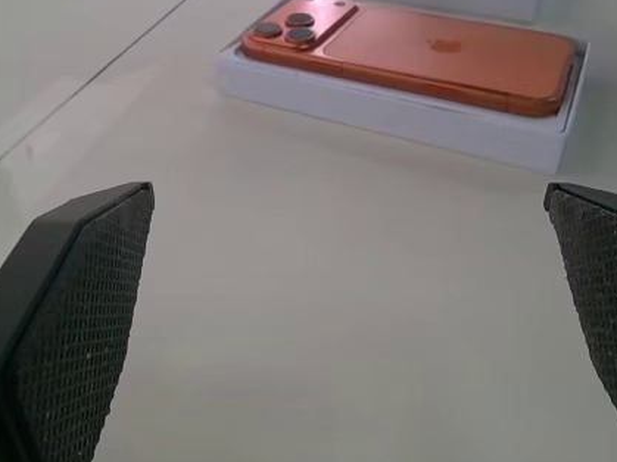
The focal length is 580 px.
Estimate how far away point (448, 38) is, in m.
0.288
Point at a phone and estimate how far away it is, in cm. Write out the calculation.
Position in the image: (491, 66)
Opposite edges: (253, 26), (567, 79)
Span in pixels = √((567 - 253)² + (79 - 26)²) = 318 px
Actual span ≈ 15.4 cm
Depth = focal length × actual span / span in pixels = 580 × 15.4 / 318 = 28.1 cm
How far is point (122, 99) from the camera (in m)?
0.317
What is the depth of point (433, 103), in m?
0.259
